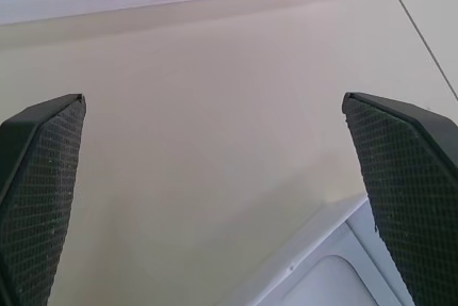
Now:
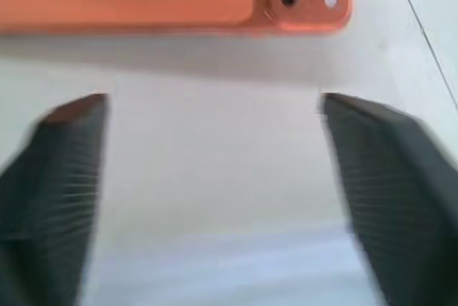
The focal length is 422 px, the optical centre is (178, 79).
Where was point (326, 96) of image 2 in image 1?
on the gripper
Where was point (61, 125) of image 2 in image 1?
on the gripper
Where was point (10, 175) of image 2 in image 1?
on the gripper
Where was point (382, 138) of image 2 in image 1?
on the gripper
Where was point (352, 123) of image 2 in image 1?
on the gripper
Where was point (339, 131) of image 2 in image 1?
on the gripper
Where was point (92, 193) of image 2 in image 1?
on the gripper
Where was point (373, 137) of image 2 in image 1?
on the gripper
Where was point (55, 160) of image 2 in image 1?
on the gripper
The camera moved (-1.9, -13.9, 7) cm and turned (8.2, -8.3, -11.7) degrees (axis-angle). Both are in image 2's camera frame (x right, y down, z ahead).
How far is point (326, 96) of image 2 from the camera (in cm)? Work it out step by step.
Same point in image 1: it moves with the camera, so can't triangulate
Estimated depth ~ 9.9 cm
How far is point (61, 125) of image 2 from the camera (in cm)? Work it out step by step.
Same point in image 1: it moves with the camera, so can't triangulate
Estimated depth ~ 7.7 cm
